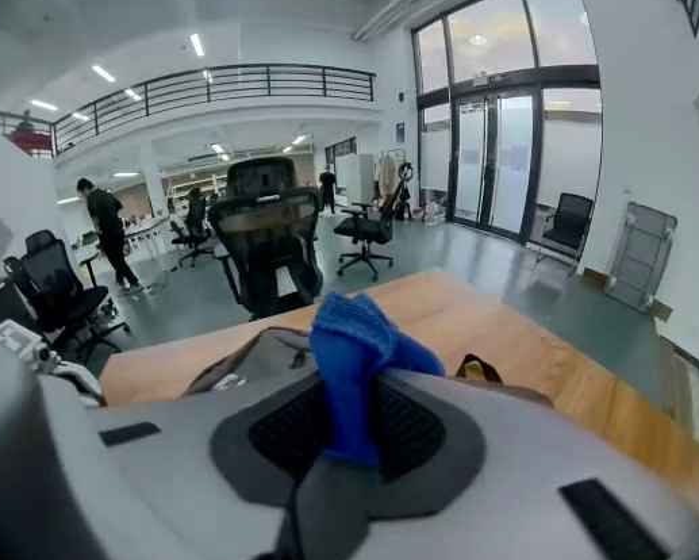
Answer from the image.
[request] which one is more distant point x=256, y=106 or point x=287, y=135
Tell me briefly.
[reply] That would be point x=287, y=135.
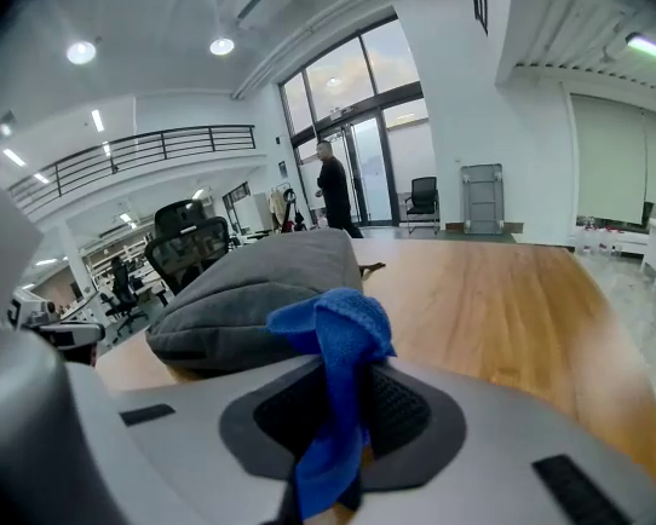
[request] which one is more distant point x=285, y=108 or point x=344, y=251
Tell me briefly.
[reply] That would be point x=285, y=108.
